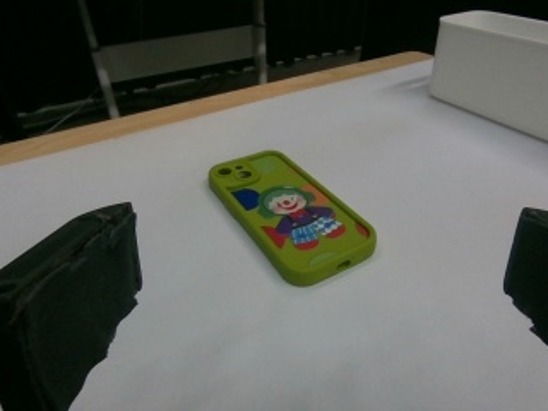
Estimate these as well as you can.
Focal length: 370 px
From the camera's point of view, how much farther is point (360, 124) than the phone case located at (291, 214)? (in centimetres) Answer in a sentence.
My estimate is 14.3 cm.
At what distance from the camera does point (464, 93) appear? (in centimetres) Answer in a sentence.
Point (464, 93) sits about 44.0 cm away.
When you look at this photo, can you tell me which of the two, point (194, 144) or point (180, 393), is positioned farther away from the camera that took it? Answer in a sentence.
The more distant is point (194, 144).
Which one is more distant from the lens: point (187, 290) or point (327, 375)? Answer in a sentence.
It's point (187, 290).
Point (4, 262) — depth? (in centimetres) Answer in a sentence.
Its depth is about 26.3 cm.
